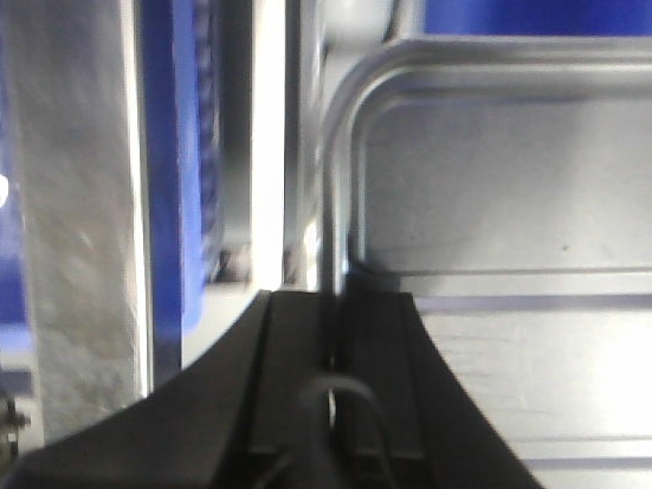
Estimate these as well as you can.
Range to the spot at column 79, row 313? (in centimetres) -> 17.6 cm
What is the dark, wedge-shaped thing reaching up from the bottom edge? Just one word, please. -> Gripper
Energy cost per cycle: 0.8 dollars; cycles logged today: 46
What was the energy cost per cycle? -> The energy cost per cycle was 0.8 dollars.
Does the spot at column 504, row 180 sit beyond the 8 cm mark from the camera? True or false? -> True
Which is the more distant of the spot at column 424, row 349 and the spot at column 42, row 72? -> The spot at column 42, row 72
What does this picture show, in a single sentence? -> It is a blurry close-up of a dark gripper in front of grey metal surfaces with rounded rims, with some blue areas behind them.
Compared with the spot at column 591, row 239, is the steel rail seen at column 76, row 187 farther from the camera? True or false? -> True
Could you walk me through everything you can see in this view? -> A shiny grey metal panel with a raised, rounded rim fills the right side, and vertical metallic strips and bright blue areas run down the left. Dark gripper parts reach in from the bottom, meeting near the middle of the view. Much of the scene is blurry, so the exact purpose of the metal pieces is hard to tell.
